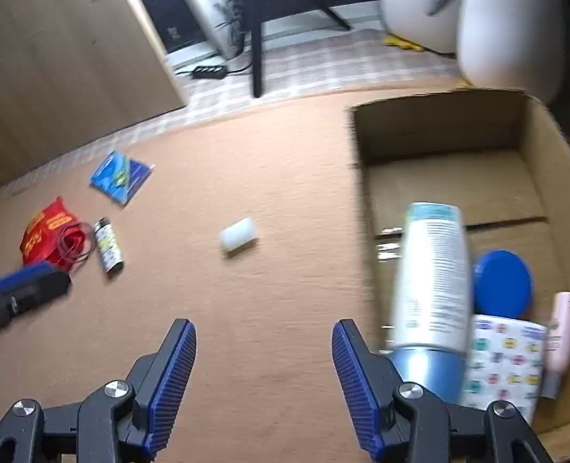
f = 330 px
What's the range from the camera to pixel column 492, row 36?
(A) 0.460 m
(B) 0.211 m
(B) 0.211 m
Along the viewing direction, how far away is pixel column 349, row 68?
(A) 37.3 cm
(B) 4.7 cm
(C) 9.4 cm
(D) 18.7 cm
(A) 37.3 cm
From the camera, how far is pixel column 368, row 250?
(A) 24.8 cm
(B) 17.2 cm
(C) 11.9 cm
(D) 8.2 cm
(A) 24.8 cm
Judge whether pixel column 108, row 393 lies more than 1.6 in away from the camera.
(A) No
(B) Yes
(B) Yes
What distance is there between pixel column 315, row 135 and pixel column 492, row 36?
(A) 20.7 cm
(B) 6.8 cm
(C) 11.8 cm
(A) 20.7 cm
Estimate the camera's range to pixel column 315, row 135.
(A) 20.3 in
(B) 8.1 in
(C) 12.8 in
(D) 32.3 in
(C) 12.8 in
